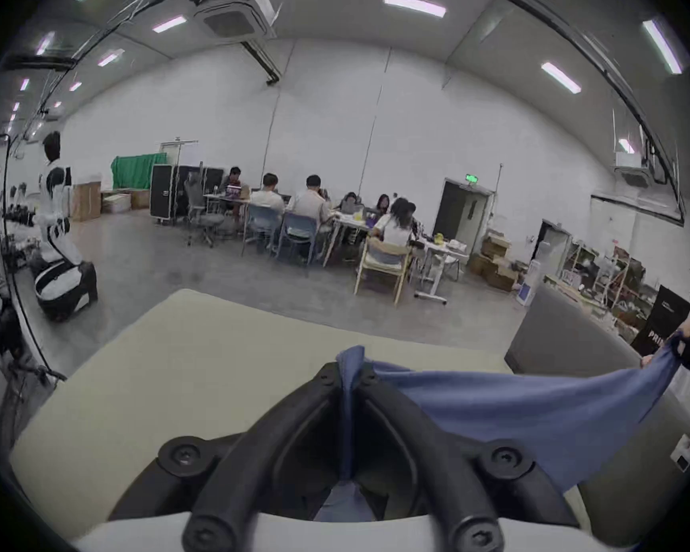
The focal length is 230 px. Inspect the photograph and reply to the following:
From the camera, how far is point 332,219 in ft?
10.840

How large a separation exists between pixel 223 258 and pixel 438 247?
2.974 m

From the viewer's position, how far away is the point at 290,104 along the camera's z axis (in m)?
4.629

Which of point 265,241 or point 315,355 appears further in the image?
point 265,241

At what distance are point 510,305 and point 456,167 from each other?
3.640 m

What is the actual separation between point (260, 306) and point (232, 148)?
5356mm

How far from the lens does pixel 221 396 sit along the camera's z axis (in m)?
0.632

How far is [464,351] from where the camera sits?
116.4cm

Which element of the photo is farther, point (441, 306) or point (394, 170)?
point (394, 170)

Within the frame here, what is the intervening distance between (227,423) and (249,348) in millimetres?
377

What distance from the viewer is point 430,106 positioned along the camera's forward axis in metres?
4.423

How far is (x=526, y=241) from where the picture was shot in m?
5.436

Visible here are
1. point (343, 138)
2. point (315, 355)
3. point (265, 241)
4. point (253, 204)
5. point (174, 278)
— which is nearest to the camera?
point (315, 355)

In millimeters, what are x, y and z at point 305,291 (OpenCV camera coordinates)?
(-458, 182, 2578)

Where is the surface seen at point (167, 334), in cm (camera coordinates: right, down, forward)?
(-79.6, 27.1, 79.7)

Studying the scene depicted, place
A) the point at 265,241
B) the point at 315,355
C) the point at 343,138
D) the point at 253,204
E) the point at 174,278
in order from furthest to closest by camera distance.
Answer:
1. the point at 343,138
2. the point at 265,241
3. the point at 253,204
4. the point at 174,278
5. the point at 315,355

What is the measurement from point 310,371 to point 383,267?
1974 mm

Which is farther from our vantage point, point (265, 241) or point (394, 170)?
point (394, 170)

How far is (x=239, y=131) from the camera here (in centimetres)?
491.7

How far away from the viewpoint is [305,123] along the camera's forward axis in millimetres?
4813

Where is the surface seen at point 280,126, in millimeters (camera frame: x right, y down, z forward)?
(-1663, -3830, 4863)

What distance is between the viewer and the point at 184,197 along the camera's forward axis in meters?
3.981

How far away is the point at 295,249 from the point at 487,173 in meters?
5.338
